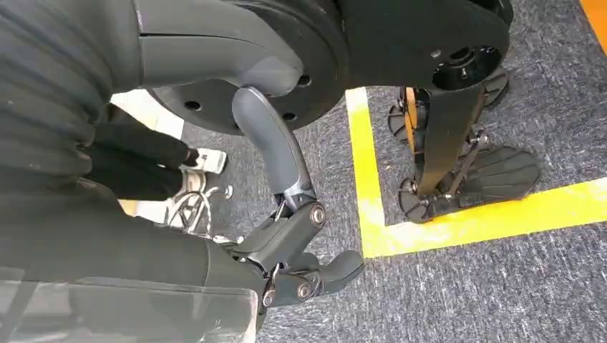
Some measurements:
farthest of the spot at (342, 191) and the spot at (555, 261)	The spot at (342, 191)
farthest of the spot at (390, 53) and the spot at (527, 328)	The spot at (527, 328)
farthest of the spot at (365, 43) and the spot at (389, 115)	The spot at (389, 115)
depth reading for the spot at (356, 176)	68.8 cm
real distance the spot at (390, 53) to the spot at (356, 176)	48.7 cm
